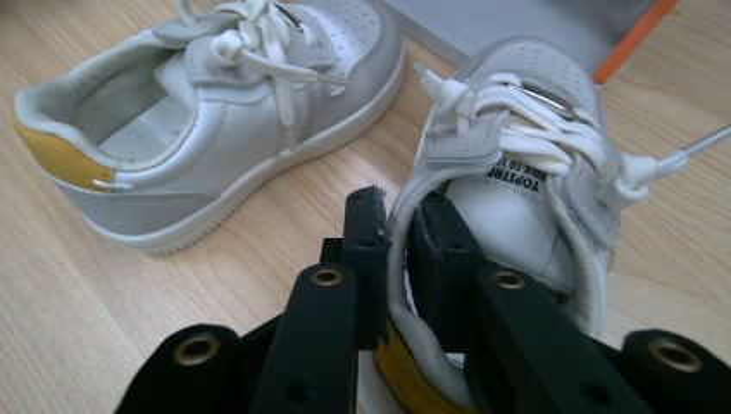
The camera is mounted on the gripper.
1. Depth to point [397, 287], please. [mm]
93
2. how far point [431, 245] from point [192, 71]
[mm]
96
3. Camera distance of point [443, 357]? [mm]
82
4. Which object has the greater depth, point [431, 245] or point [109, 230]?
point [109, 230]
